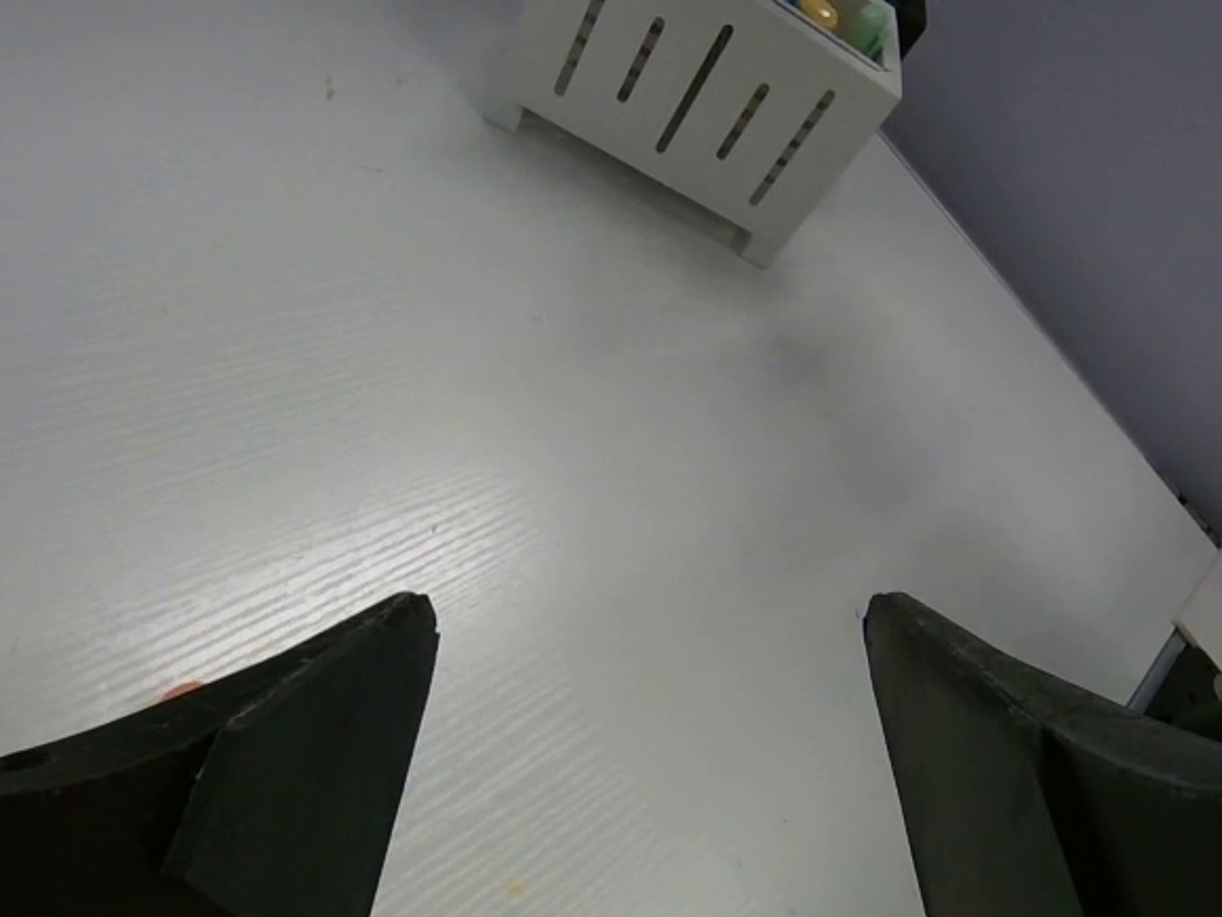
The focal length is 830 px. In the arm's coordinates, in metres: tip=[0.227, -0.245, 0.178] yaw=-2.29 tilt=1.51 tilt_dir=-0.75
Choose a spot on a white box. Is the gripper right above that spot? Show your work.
White box: at (694, 93)
Where the gripper would land: (436, 821)
Gap right in the image ≈ 0.056 m
Gap up in the image ≈ 0.355 m
Image right, in the arm's axes = (cos(yaw), sin(yaw)) = (cos(-2.29), sin(-2.29)) = (-0.659, -0.752)
Image up, in the arm's axes = (-sin(yaw), cos(yaw)) = (0.752, -0.659)
Move = gap right * image right + gap up * image up = 0.056 * (-0.659, -0.752) + 0.355 * (0.752, -0.659) = (0.230, -0.276) m
Target = tip + move = (0.227, -0.245) + (0.230, -0.276) = (0.457, -0.521) m
Length of the move = sqrt(0.230^2 + (-0.276)^2) = 0.359 m
Lined up (within 0.02 m)? 0.359 >= 0.02, so no
